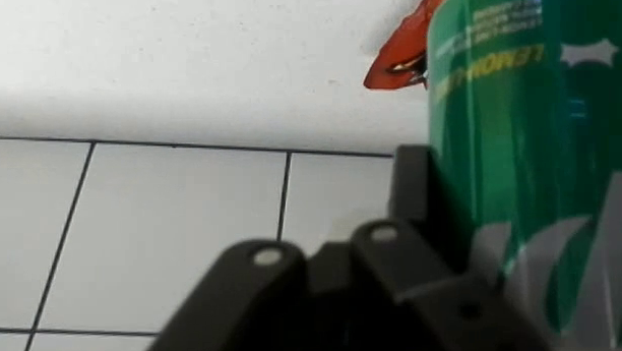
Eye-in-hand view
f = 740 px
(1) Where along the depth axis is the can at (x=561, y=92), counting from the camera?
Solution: 13cm
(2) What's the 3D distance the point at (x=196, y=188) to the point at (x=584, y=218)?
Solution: 68cm
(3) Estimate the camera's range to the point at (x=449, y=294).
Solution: 10cm
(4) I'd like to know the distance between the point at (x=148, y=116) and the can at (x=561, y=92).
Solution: 67cm
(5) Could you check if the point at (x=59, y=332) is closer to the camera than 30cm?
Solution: No
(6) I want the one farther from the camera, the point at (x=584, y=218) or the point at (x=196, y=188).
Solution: The point at (x=196, y=188)
